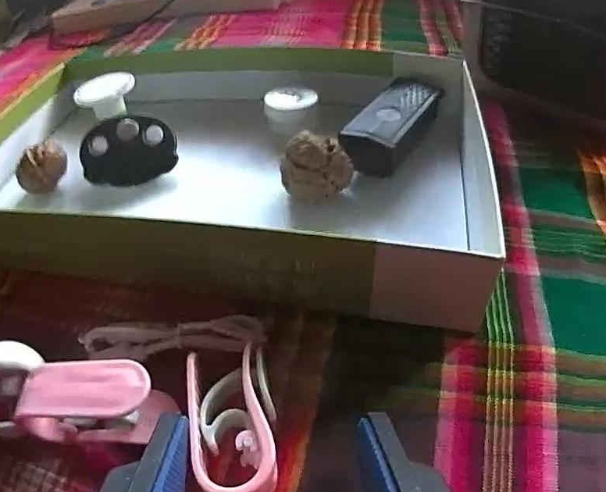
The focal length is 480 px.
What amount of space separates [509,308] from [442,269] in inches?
1.79

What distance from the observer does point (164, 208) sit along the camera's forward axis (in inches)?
8.03

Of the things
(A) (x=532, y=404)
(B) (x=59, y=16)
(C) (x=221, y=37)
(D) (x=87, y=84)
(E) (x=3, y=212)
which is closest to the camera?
(A) (x=532, y=404)

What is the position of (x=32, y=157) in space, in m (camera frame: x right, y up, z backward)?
(-0.128, 0.046, -0.203)

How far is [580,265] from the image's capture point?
17.3 centimetres

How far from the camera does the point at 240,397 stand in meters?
0.128

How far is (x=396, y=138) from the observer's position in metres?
0.198

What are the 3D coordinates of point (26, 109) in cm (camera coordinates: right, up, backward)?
(-15.7, 8.4, -23.8)

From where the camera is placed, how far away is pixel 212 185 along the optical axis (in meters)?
0.213

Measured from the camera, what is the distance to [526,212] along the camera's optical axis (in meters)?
0.196

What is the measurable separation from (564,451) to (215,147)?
0.656 feet

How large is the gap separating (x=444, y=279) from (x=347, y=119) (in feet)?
0.442

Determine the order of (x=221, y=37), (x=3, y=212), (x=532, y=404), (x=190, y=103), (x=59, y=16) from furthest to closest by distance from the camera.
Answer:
1. (x=59, y=16)
2. (x=221, y=37)
3. (x=190, y=103)
4. (x=3, y=212)
5. (x=532, y=404)

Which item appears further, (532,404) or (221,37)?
(221,37)

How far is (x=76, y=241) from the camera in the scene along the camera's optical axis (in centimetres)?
15.8

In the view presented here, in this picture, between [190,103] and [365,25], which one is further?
[365,25]

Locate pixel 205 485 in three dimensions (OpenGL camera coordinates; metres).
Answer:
(-0.023, -0.057, -0.103)

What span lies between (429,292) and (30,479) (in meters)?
0.136

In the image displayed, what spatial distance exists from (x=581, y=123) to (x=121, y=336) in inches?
10.18

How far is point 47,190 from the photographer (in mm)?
213

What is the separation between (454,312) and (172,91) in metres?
0.210

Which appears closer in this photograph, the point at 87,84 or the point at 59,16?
the point at 87,84

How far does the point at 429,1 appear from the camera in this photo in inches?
17.56
